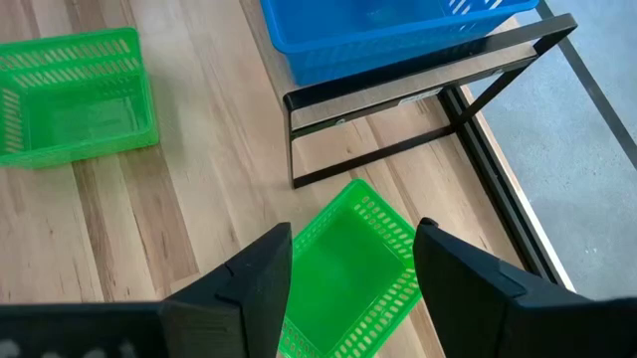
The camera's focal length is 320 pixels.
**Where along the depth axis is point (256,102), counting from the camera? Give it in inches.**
14.6 inches.

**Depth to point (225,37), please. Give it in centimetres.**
39.0 centimetres.

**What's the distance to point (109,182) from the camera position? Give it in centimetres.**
32.9 centimetres.

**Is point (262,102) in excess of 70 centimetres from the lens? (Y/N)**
N.

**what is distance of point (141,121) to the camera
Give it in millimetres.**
349 millimetres.

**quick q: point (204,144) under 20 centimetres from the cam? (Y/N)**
N.

